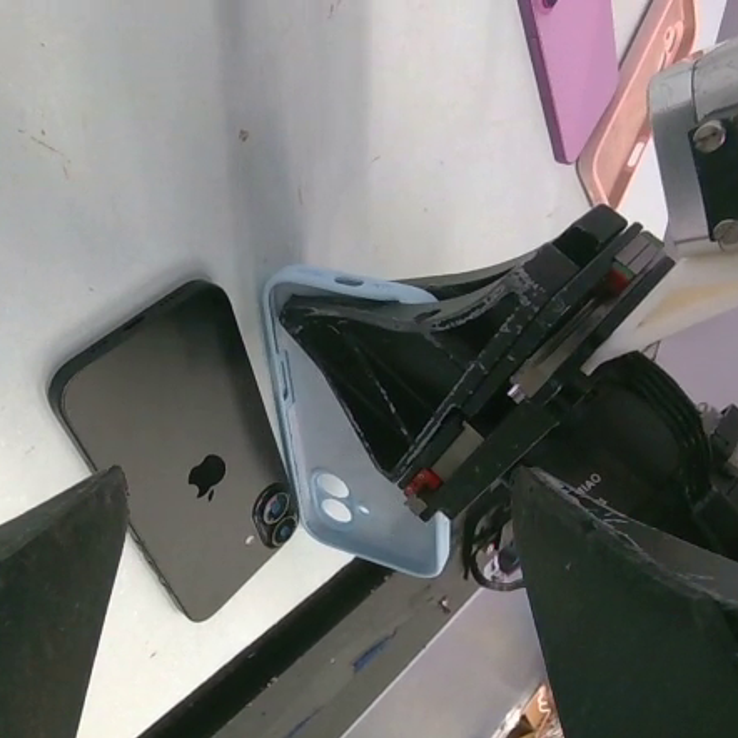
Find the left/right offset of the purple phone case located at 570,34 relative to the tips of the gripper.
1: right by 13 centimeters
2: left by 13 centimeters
1
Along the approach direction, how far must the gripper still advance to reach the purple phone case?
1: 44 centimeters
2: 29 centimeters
2
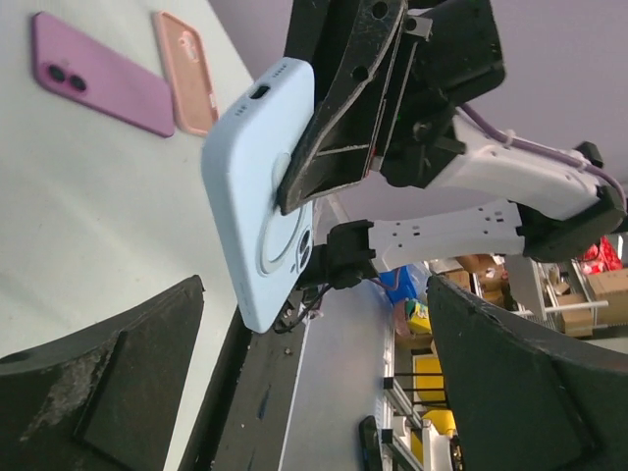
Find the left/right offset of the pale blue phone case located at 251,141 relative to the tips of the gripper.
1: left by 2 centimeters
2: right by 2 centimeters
1
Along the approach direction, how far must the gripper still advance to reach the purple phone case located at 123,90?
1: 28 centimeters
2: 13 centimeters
1
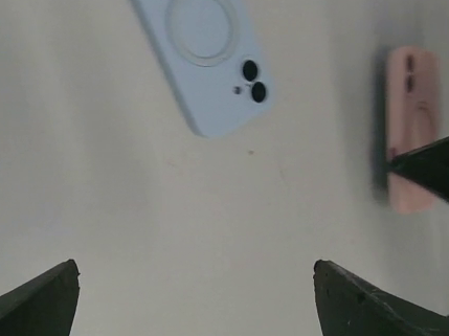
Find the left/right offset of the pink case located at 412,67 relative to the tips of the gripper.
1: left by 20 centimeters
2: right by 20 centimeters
2
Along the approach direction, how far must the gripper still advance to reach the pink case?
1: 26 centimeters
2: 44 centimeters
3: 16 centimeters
1
